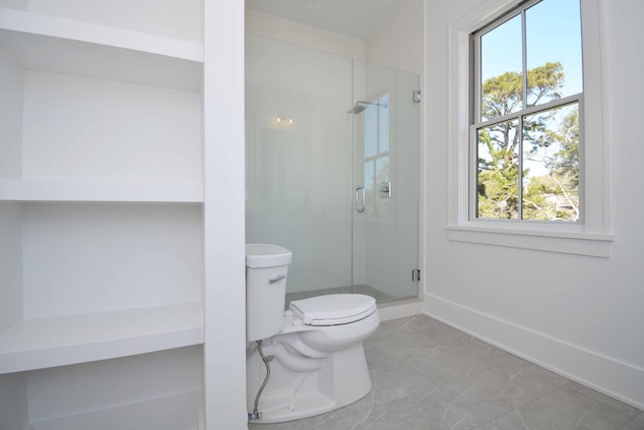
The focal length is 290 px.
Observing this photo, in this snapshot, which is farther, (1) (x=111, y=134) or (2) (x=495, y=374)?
(2) (x=495, y=374)

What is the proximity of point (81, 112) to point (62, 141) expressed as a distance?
14cm

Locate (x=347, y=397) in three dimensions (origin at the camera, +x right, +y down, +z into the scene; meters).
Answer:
(0.12, 0.84, 1.34)

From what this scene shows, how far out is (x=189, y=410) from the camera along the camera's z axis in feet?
4.26

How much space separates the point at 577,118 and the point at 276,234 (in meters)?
2.00

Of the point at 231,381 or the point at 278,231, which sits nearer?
the point at 231,381

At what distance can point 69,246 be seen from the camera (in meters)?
1.14

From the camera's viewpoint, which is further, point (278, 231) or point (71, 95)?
point (278, 231)

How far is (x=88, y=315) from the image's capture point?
1.14m

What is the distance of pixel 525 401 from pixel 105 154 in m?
2.15

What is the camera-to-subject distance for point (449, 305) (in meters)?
2.30

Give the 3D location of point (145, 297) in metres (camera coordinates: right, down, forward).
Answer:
(-0.75, 0.35, 1.24)

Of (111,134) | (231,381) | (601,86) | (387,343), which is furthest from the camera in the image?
(387,343)

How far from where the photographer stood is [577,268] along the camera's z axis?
154 cm

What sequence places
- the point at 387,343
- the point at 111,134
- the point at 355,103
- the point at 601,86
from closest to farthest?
the point at 111,134, the point at 601,86, the point at 387,343, the point at 355,103

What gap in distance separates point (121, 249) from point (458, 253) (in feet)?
7.09

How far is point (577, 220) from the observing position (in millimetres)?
1605

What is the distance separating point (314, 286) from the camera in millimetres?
2420

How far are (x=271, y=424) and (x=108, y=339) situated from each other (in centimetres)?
74

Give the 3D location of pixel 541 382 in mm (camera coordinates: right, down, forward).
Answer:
(1139, 868, 1510)

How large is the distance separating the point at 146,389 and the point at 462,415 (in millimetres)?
1366

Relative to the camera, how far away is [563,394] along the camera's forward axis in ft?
4.61

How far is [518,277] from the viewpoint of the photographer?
1.83 m
